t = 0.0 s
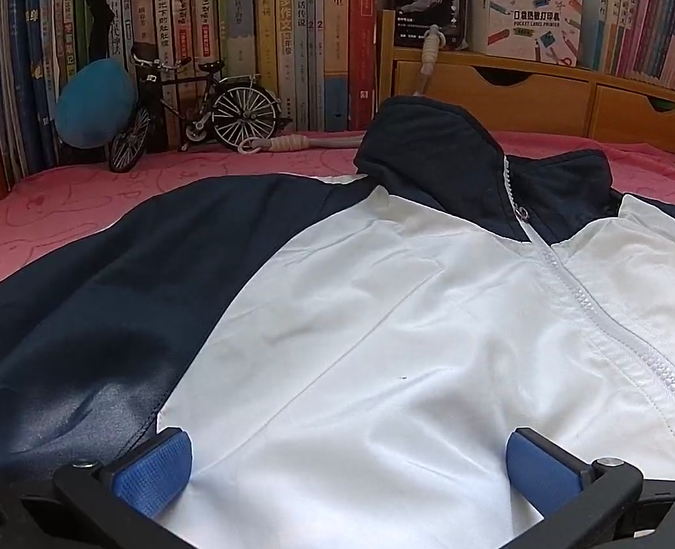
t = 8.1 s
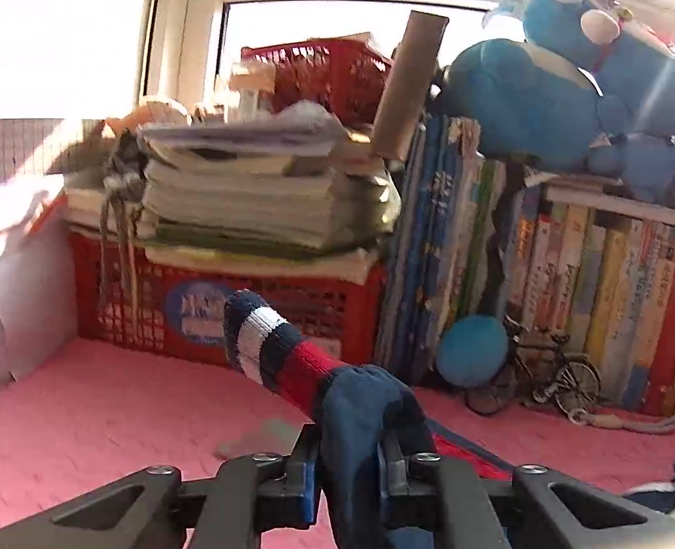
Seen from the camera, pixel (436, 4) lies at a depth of 61cm.
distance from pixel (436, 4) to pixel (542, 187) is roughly 34cm
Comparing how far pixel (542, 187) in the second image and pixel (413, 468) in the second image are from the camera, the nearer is pixel (413, 468) in the second image.
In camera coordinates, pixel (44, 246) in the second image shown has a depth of 47cm.
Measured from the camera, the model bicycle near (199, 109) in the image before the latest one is 40cm away.
